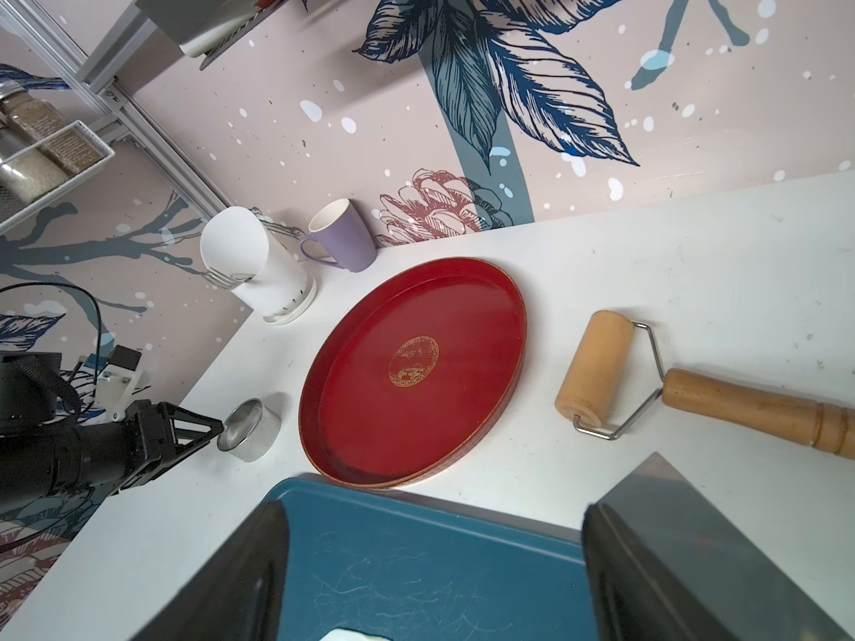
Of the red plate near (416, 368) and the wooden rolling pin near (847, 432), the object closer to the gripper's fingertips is the wooden rolling pin.
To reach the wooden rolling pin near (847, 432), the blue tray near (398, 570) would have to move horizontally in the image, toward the right.
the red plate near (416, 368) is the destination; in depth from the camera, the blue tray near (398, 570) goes farther
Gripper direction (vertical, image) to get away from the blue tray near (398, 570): up.
